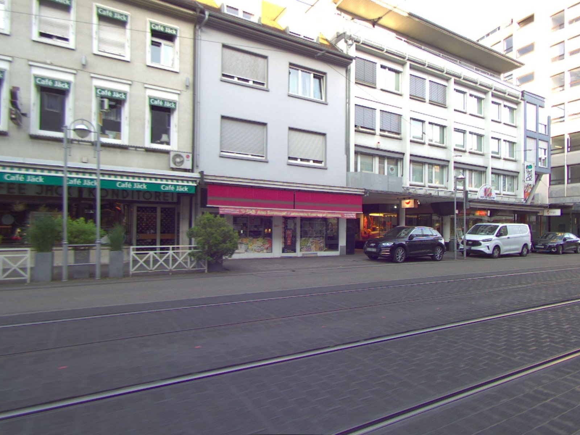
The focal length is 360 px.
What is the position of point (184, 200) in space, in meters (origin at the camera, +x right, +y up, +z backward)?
(-4.61, 0.72, -15.57)

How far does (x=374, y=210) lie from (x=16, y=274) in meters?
21.7

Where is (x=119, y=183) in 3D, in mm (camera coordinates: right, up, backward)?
(-6144, 1179, -12830)

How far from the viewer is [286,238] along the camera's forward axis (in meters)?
18.2

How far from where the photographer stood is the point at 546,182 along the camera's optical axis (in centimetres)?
3924

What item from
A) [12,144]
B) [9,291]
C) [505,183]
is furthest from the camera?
[505,183]

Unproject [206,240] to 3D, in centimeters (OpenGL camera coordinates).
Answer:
(-293, -79, -1242)

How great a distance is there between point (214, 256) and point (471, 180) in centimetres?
2233

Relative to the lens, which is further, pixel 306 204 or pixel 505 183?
pixel 505 183

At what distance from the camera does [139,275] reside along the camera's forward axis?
10882 mm

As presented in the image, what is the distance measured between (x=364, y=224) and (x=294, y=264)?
1504 centimetres

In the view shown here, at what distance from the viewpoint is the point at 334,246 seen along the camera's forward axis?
1998 centimetres

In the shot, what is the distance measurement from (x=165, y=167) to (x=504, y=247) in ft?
62.5

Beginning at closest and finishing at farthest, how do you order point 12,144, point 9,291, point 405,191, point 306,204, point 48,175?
point 9,291, point 48,175, point 12,144, point 306,204, point 405,191

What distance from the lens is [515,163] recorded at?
97.7ft

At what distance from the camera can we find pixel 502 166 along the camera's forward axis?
29.1 meters

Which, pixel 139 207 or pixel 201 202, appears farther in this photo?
pixel 139 207

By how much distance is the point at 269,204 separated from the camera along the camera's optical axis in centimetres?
1608

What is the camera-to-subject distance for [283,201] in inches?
647

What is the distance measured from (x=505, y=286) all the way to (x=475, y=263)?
705 centimetres

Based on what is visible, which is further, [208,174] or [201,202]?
[201,202]

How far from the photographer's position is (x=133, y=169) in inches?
514

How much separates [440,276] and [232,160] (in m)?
10.4
